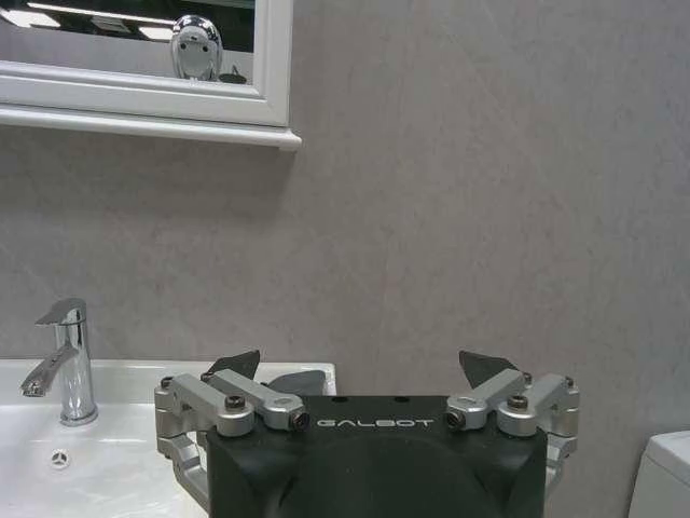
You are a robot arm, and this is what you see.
> Can you measure the spot at pixel (291, 222) to the spot at pixel (139, 289)?
A. 12.4 cm B. 26.4 cm C. 56.1 cm
B
> Please report the distance between the lens and the spot at pixel (456, 335).
A. 339.1 cm B. 725.3 cm C. 74.2 cm D. 158.6 cm
C
> How far is the spot at pixel (291, 222) from me, looking through this camera?
A. 27.7 cm B. 43.0 cm C. 103.8 cm D. 66.8 cm
D
